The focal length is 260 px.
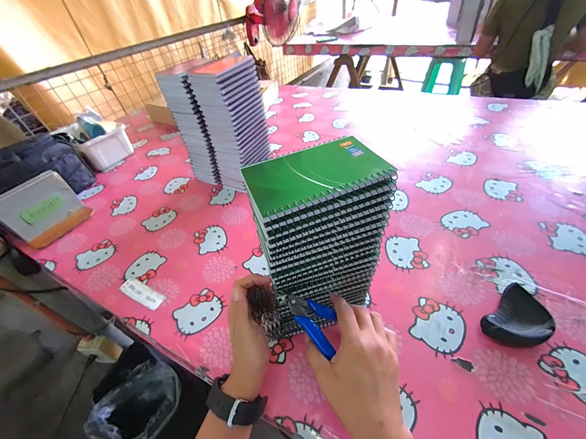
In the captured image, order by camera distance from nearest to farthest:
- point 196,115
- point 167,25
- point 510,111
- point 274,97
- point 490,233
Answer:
point 490,233 → point 196,115 → point 510,111 → point 274,97 → point 167,25

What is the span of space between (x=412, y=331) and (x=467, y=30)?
2.04 meters

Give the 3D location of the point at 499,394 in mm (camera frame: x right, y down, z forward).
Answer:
(265, 225, 329)

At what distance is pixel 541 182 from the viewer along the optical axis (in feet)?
1.95

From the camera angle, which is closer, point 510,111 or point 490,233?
point 490,233

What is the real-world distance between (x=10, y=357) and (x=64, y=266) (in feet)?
4.54

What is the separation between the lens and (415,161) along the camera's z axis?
71.7 cm

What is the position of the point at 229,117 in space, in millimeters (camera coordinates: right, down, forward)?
(-140, -223, 563)

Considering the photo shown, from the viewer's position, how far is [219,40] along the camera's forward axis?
1636mm

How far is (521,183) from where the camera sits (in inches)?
23.73

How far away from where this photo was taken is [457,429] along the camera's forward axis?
0.31m

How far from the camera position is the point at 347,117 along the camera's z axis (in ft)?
3.19

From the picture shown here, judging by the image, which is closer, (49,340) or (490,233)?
(490,233)

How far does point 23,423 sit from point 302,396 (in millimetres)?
1528

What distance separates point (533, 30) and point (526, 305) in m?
1.46

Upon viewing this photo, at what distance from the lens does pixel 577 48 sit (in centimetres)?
128.2

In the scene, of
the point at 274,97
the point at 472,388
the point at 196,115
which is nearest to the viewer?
the point at 472,388

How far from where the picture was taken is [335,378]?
244 mm

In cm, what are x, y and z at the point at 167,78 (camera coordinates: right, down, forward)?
(-28.5, -32.1, 58.2)

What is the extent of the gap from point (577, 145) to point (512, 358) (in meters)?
0.70

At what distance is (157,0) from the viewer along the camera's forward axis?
153.2 centimetres

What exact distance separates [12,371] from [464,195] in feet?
6.87

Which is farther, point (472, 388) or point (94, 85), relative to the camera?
point (94, 85)
